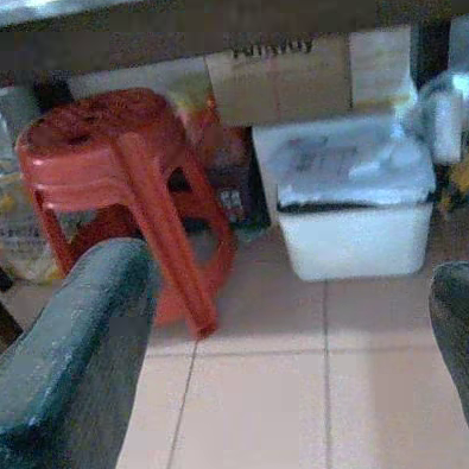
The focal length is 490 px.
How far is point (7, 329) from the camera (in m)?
1.043
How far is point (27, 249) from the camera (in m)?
1.188
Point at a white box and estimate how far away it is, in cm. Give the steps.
Position in the image: (381, 241)
Edge pixels: (288, 247), (427, 238)
Size in the image = √((427 - 288)² + (247 - 238)²) = 139 px
Real size ≈ 28.6 cm
Distance from the camera = focal length × real size / size in the image = 490 × 28.6 / 139 = 100.8 cm
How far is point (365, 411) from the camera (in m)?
0.866
